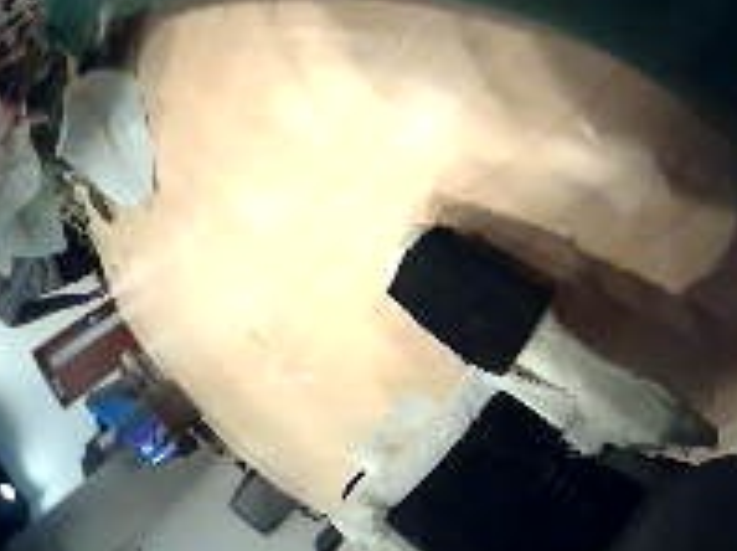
How much more distant from the viewpoint is the spot at pixel column 195, row 273 than the spot at pixel column 396, row 385?
Answer: The spot at pixel column 195, row 273 is farther from the camera than the spot at pixel column 396, row 385 by 4.2 cm.
How much more distant from the viewpoint is the spot at pixel column 187, row 318 than the spot at pixel column 307, row 362?
Answer: The spot at pixel column 187, row 318 is farther from the camera than the spot at pixel column 307, row 362 by 7.2 cm.
How much more distant from the viewpoint is the spot at pixel column 325, row 482 than the spot at pixel column 329, row 467?
Answer: The spot at pixel column 325, row 482 is farther from the camera than the spot at pixel column 329, row 467 by 5.1 cm.
